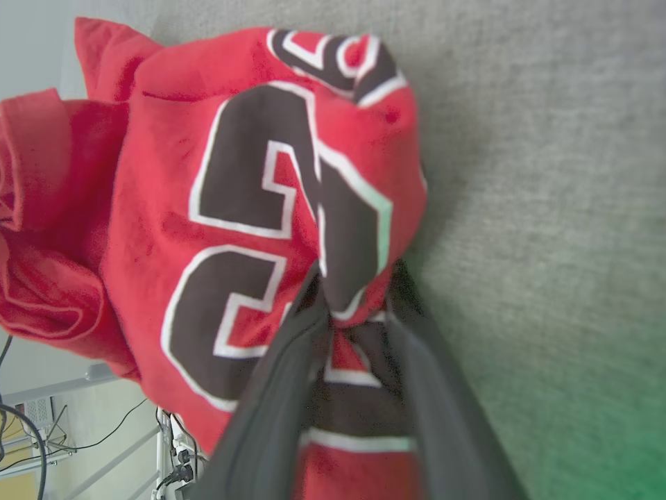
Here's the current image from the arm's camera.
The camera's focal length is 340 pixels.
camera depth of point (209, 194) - 4.2 in
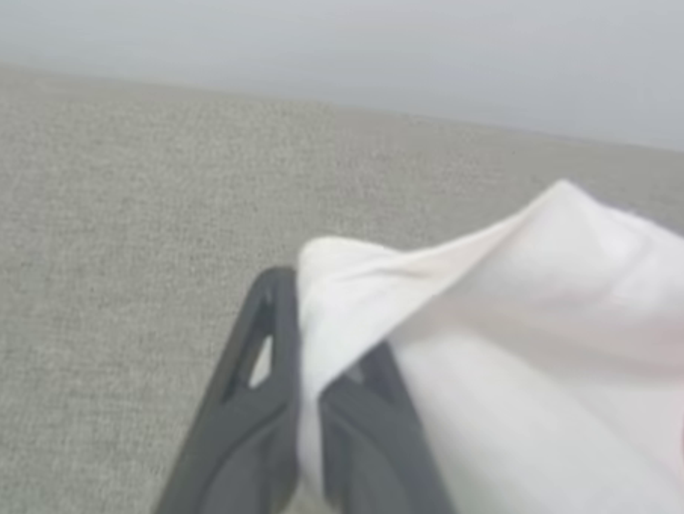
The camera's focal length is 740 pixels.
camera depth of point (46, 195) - 12.1 in
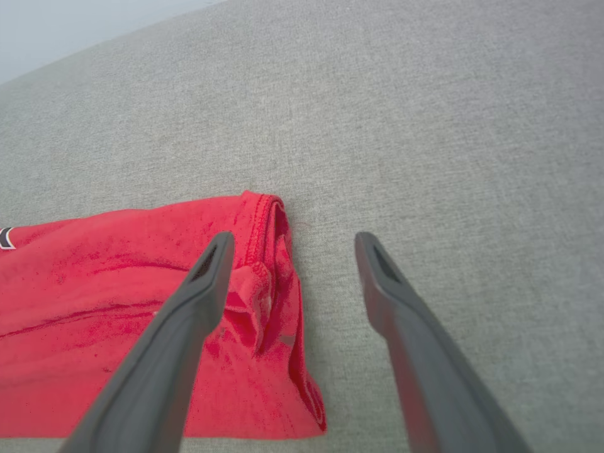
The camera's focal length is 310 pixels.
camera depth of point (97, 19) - 18.5 in
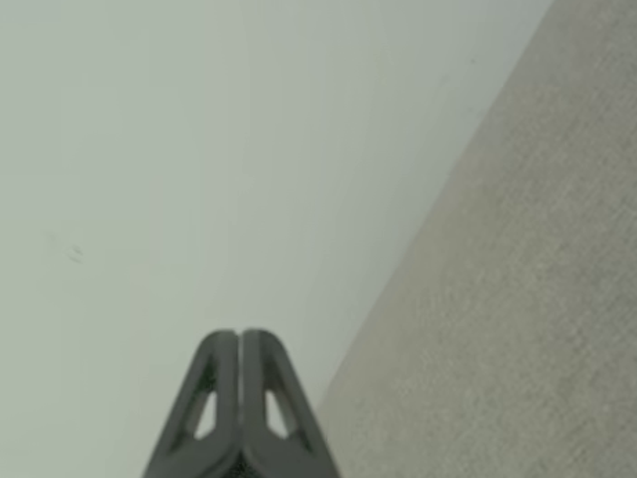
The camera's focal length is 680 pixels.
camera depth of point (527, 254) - 12.5 in
